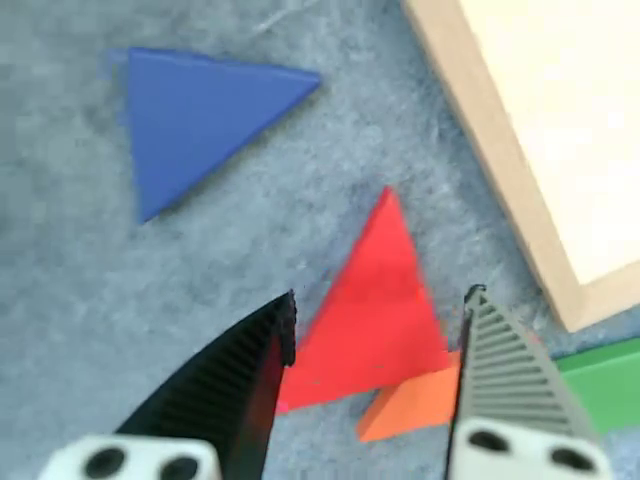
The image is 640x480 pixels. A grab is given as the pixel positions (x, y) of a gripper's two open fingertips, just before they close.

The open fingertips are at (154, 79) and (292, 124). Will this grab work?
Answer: No

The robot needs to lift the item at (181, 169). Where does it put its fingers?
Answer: [[53, 54], [300, 189]]

